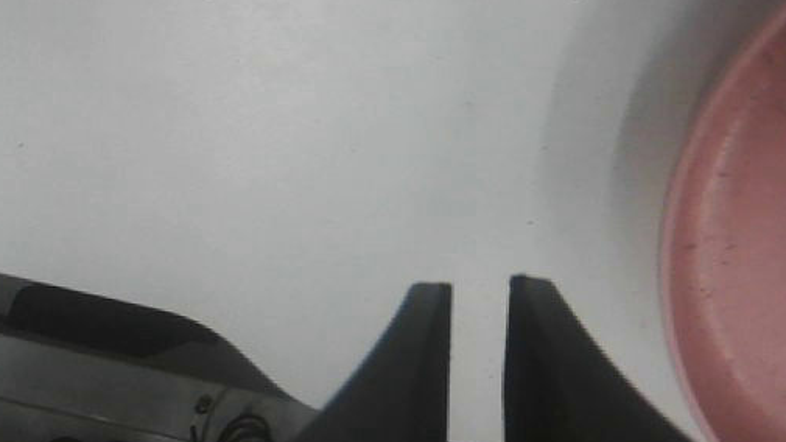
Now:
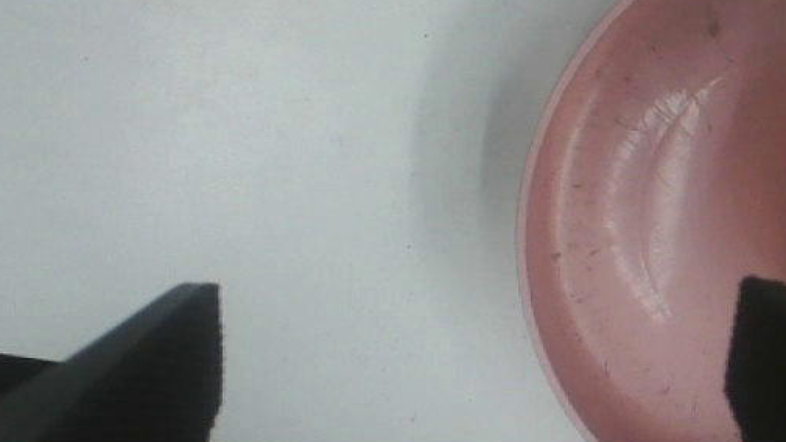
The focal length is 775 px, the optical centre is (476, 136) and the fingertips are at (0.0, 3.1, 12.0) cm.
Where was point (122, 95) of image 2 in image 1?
[244, 38]
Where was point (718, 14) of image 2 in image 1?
out of view
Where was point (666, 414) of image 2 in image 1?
out of view
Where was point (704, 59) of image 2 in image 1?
out of view
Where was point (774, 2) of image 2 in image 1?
out of view
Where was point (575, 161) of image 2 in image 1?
[726, 148]
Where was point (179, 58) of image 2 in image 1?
[309, 3]
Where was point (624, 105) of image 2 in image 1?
out of view
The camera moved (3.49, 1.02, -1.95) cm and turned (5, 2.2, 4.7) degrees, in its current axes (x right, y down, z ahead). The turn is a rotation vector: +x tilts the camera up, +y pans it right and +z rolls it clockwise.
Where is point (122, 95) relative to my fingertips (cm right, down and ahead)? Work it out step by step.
Same point in image 1: (244, 38)
Lens distortion: small
Corrected for the turn = (244, 38) rotated by (-5, -2.2, -4.7) degrees = (208, 126)
Shift in x = 208 - 122 = 86 px
Pixels from centre = 208 - 476 = -268 px
Depth = (focal length * move right - pixels from centre * move ahead) / shift = (775 * 3.49 - (-268) * (-1.95)) / 86 = (2704.75 - 522.6) / 86 = 2182.15 / 86 = 25.4 cm
Right of the camera ~ -11.4 cm
Down from the camera ~ -1.3 cm
Offset = (right, down, depth) - fingertips = (-11.4, -1.3, 25.4) - (0.0, 3.1, 12.0) = (-11.4, -4.4, 13.4) cm
Between the fingers? no
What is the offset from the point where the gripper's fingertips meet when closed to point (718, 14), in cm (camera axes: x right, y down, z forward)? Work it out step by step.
Same point in image 1: out of view, so can't triangulate
Depth ~ 24.6 cm
Right of the camera = (x - centre x) * depth / focal length = (718 - 476) * 24.6 / 775 = 7.7 cm
Down from the camera = (y - centre y) * depth / focal length = (14 - 136) * 24.6 / 775 = -3.9 cm
Offset = (right, down, depth) - fingertips = (7.7, -3.9, 24.6) - (0.0, 3.1, 12.0) = (7.7, -7.0, 12.6) cm
Between the fingers? no
